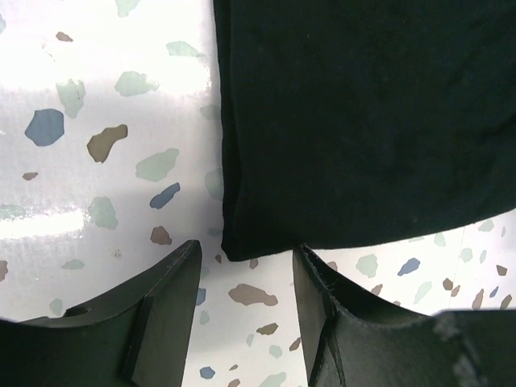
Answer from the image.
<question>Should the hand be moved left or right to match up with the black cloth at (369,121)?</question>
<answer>Right</answer>
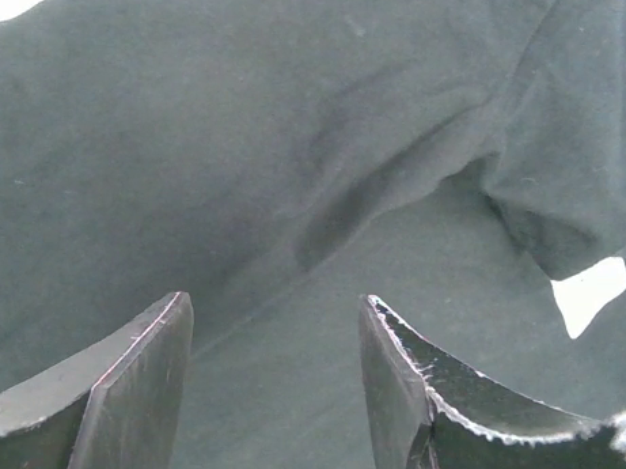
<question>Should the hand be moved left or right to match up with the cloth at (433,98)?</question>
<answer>Right</answer>
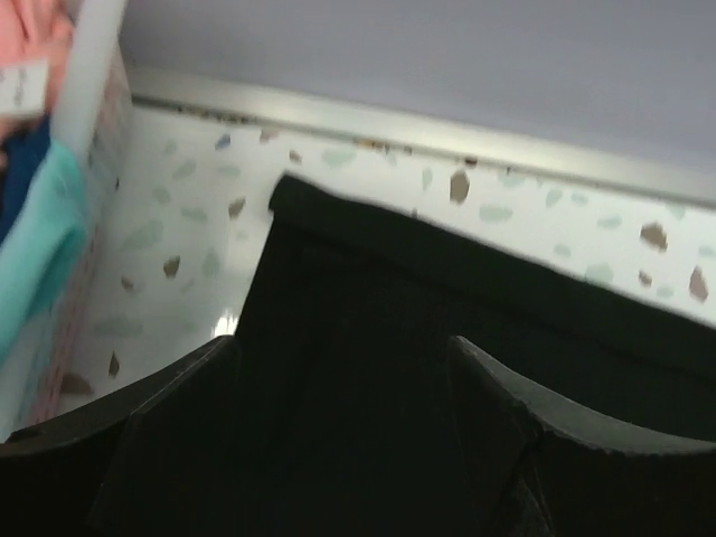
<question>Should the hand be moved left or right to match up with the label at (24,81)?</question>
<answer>Left</answer>
